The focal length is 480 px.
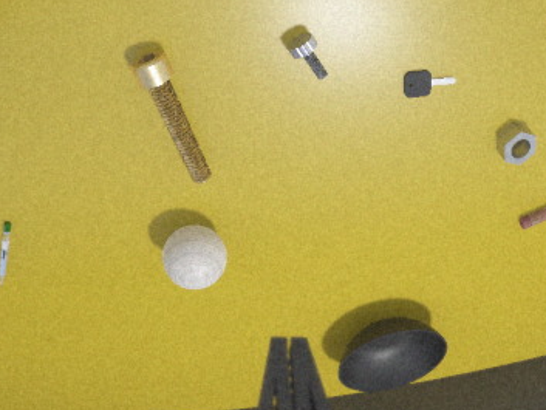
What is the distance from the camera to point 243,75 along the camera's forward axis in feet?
1.330

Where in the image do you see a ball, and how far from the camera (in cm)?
(194, 257), 45.8 cm

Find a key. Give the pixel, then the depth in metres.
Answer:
[421, 82], 0.424 metres

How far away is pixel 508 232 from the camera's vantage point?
57.5cm

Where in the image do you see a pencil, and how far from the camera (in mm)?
[3, 251], 482 mm

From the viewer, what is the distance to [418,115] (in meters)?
0.451

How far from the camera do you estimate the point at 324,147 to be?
1.523 ft

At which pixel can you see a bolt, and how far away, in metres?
[305,50], 0.373 metres

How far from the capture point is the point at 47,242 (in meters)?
0.493

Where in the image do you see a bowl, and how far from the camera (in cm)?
[390, 355], 71.0 cm

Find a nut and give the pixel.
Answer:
[520, 147]

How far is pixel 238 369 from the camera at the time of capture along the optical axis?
0.702 metres

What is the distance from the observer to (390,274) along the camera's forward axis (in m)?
0.599

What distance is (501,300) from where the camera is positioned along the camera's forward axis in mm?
674
